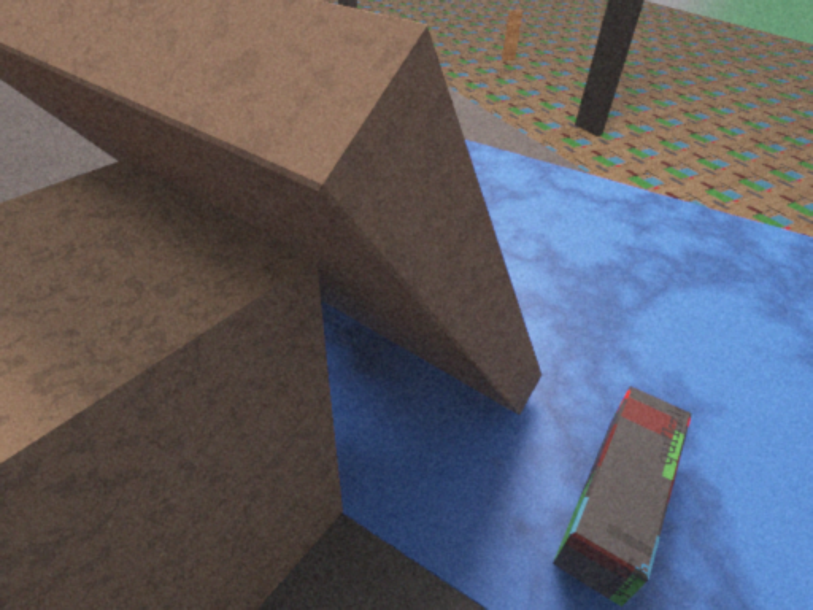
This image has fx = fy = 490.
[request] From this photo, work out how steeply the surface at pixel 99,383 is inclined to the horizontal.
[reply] Around 0 degrees
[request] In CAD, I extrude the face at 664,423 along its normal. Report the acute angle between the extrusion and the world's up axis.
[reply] Around 0 degrees
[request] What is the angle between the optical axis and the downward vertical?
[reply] Around 48 degrees
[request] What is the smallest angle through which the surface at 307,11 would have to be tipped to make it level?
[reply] Around 35 degrees
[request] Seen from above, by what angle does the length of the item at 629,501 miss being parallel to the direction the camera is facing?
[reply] Around 31 degrees
